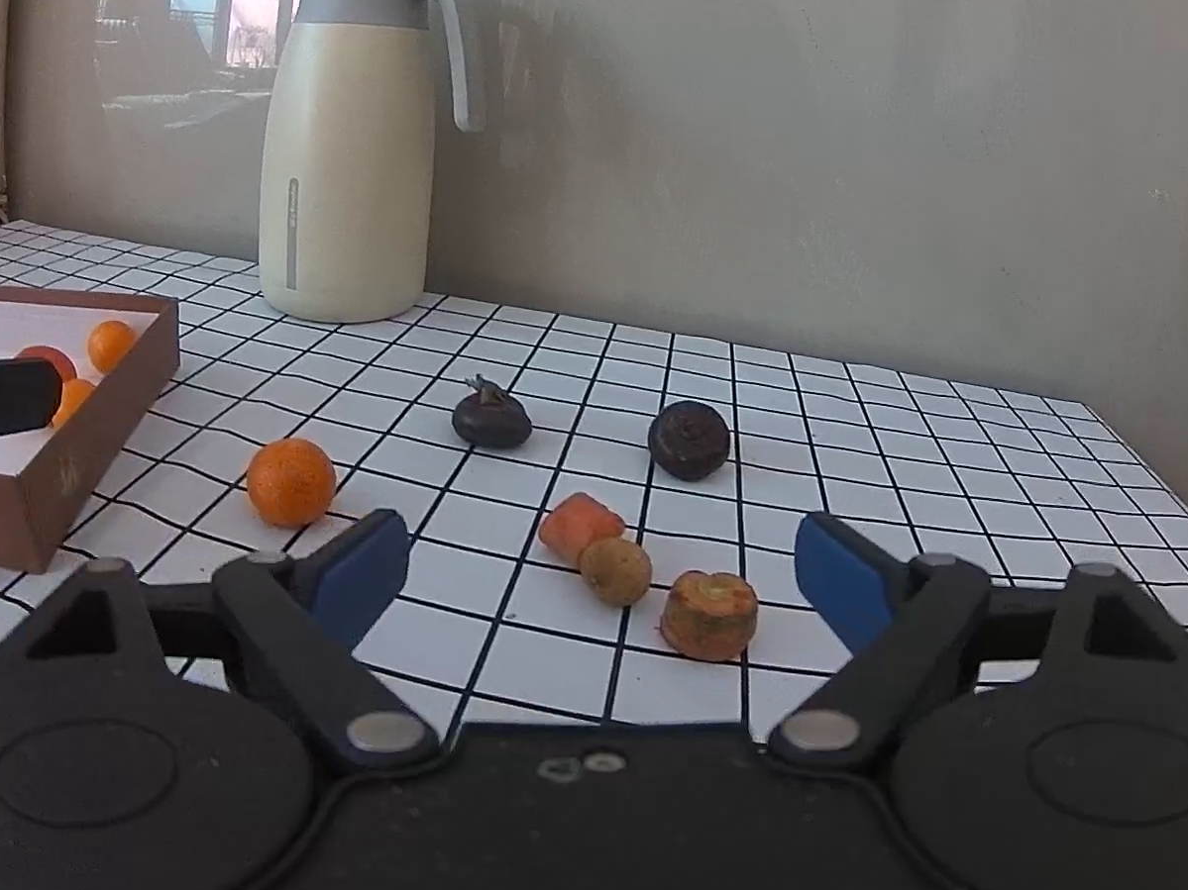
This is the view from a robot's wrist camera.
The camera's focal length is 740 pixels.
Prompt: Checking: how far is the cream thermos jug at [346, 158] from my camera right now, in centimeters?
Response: About 47.9 cm

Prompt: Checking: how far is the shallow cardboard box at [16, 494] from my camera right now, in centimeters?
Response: About 20.9 cm

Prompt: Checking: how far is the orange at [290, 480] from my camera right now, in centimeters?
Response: About 28.3 cm

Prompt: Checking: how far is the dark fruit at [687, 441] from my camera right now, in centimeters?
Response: About 38.0 cm

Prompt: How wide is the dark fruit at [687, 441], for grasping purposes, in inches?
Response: About 1.6 in

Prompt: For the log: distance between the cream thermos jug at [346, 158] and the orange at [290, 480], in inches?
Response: About 10.8 in

